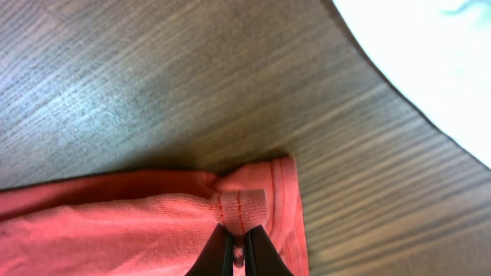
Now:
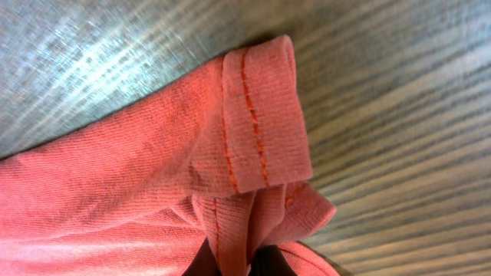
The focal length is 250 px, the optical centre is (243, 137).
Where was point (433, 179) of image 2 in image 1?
[325, 165]
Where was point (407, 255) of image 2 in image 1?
[322, 211]
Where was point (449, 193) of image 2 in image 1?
[333, 172]
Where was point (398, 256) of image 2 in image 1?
[318, 212]
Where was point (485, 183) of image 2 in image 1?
[345, 167]
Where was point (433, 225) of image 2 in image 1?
[330, 190]
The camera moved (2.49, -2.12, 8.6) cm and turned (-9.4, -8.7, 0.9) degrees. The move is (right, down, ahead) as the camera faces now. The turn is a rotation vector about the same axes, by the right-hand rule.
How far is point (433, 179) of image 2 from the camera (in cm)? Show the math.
Match in image 1: (325, 165)
Lens distortion: small
With the camera's turn undone = (325, 165) rotated by (9.4, 8.7, -0.9) degrees = (369, 123)
Disparity in x = 369 − 433 = -64 px
Pixels from centre = 369 − 243 = 126 px
Depth = (focal length × move right − pixels from centre × move ahead) ÷ disparity = (250 × 2.49 − 126 × 8.6) ÷ (-64) = (622.5 − 1083.6) ÷ (-64) = -461.1 ÷ (-64) = 7.2 cm
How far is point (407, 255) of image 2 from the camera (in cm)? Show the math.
Match in image 1: (322, 211)
Lens distortion: small
With the camera's turn undone = (322, 211) rotated by (9.4, 8.7, -0.9) degrees = (363, 170)
Disparity in y = 170 − 255 = -85 px
Pixels from centre = 170 − 137 = 33 px
Depth = (focal length × move down − pixels from centre × move ahead) ÷ disparity = (250 × (-2.12) − 33 × 8.6) ÷ (-85) = (-530 − 283.8) ÷ (-85) = -813.8 ÷ (-85) = 9.6 cm
